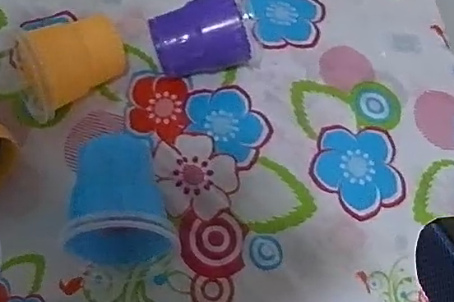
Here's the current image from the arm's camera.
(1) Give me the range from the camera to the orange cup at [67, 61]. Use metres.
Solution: 0.365m
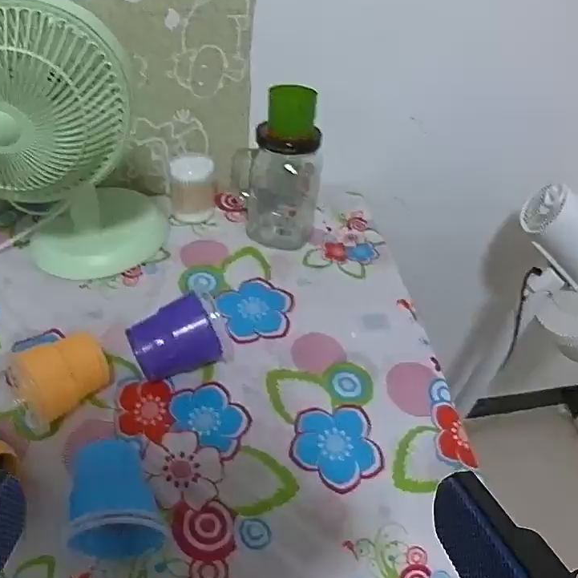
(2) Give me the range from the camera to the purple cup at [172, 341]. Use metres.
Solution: 0.415m
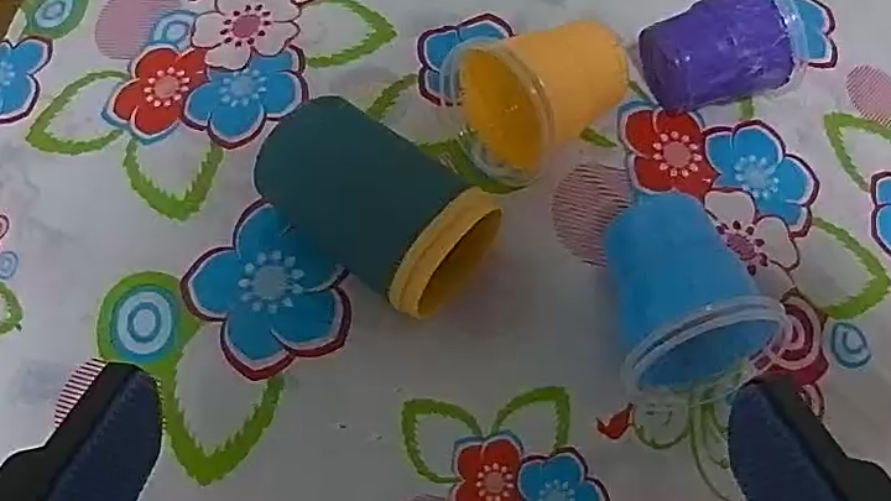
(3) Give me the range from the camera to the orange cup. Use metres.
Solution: 0.348m
